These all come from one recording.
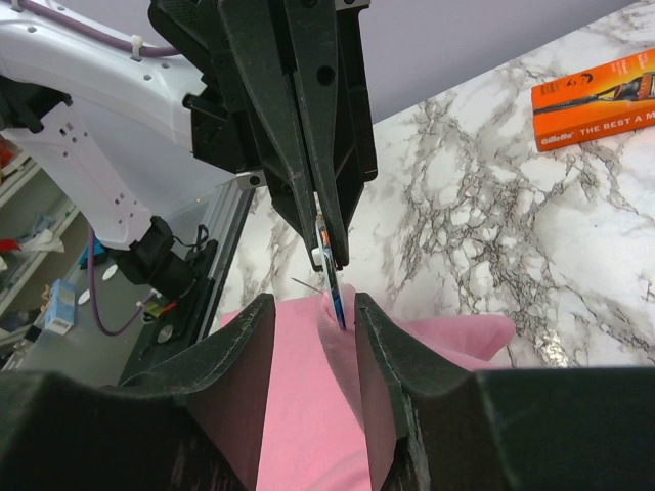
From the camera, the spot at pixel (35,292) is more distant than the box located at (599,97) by 1.627 metres.
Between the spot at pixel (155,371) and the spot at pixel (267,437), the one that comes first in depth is the spot at pixel (155,371).
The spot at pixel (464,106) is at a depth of 0.586 metres.
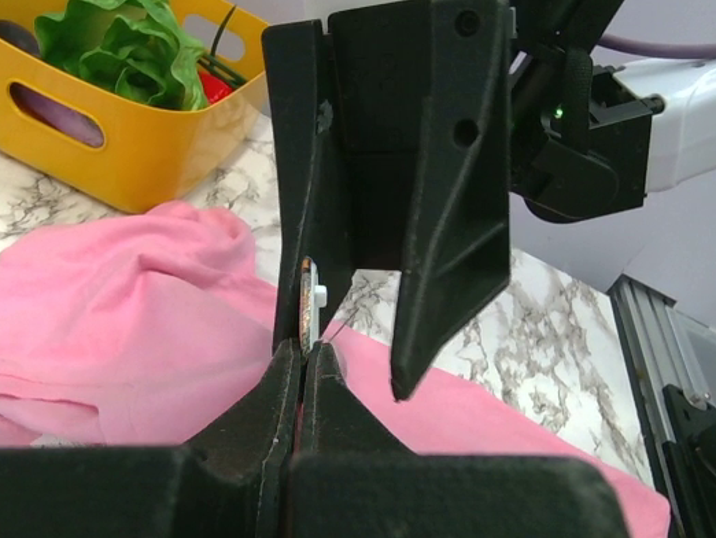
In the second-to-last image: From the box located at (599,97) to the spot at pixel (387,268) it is 0.291 metres.
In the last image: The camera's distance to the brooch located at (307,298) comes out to 0.148 metres.
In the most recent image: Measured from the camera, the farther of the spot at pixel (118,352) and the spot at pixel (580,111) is the spot at pixel (118,352).
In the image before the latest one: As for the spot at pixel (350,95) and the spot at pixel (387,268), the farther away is the spot at pixel (387,268).
